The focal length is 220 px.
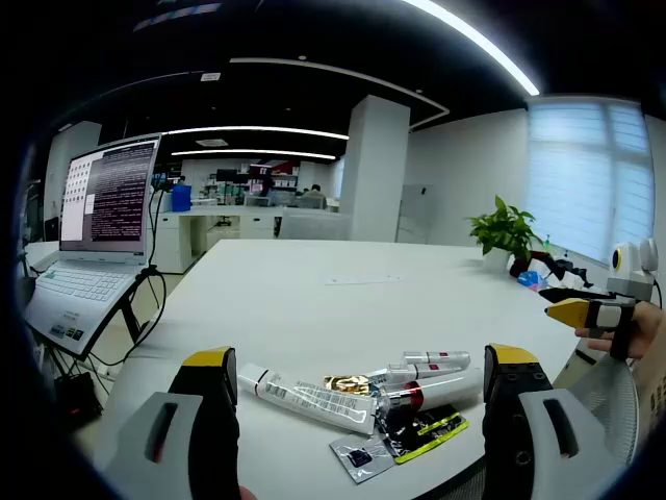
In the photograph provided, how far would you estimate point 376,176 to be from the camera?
2.82 meters

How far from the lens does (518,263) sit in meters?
0.89

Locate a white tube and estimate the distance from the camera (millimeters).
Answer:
(302, 399), 222 millimeters

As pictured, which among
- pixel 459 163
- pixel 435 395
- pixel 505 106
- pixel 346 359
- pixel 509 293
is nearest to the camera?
pixel 435 395

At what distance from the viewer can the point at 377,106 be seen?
2.48 metres

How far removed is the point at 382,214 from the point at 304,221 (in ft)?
6.24

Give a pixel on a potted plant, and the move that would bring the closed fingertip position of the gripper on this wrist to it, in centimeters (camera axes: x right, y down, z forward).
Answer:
(507, 231), offset (73.2, -16.5, 73.6)

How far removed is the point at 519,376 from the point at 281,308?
1.556 ft

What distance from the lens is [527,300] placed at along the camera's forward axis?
24.55 inches

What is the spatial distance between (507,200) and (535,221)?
43.5 cm

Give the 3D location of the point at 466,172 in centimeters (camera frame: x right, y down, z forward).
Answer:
(150.8, -111.5, 252.1)

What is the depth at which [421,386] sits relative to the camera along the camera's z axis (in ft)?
0.78

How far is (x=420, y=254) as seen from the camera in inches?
45.19

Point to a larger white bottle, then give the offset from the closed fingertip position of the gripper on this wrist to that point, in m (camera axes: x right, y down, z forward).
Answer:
(432, 393), offset (0.102, 0.124, 0.103)

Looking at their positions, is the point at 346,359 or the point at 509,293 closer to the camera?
the point at 346,359

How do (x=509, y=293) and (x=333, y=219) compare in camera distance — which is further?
(x=333, y=219)

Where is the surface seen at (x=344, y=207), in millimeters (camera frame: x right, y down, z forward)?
(-130, -687, 3111)

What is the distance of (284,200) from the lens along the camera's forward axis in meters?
3.81

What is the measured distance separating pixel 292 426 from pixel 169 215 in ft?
8.54

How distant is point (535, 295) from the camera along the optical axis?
678mm

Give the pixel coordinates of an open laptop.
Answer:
(99, 219)
